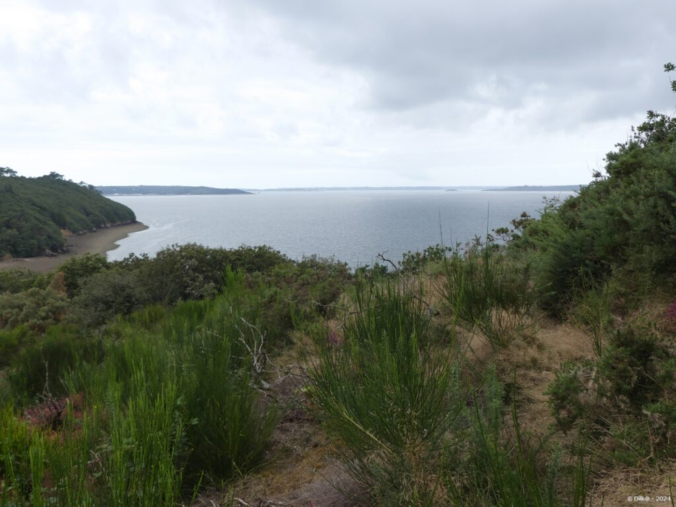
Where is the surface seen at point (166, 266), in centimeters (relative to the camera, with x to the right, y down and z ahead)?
(-490, 37, 1240)

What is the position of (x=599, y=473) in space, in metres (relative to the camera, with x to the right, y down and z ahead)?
(1.22, 1.03, 2.03)

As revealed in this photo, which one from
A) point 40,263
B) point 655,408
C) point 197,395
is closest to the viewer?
point 655,408

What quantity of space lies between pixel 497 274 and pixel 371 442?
2.73 m

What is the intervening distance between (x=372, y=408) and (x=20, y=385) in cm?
470

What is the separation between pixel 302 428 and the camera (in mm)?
3217

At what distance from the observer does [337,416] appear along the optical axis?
2.19 m

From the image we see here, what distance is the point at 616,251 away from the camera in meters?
4.67

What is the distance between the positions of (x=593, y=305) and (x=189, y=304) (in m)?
5.59

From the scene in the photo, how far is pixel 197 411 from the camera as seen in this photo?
2656mm

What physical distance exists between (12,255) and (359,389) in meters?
64.1

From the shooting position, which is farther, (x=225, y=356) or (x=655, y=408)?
(x=225, y=356)

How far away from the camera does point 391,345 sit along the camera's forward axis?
2.50 m

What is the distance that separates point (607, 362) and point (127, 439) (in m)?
2.52

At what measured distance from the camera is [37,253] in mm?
54312

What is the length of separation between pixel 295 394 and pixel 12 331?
7.54 meters

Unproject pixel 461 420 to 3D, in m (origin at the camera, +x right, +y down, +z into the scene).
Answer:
(0.61, 0.83, 2.17)

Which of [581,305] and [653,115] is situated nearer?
[581,305]

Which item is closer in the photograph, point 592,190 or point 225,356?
point 225,356

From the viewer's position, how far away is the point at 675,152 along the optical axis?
14.1 ft

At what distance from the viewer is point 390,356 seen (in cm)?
199

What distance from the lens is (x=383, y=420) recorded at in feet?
6.39

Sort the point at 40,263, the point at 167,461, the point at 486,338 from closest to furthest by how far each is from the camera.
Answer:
the point at 167,461 → the point at 486,338 → the point at 40,263
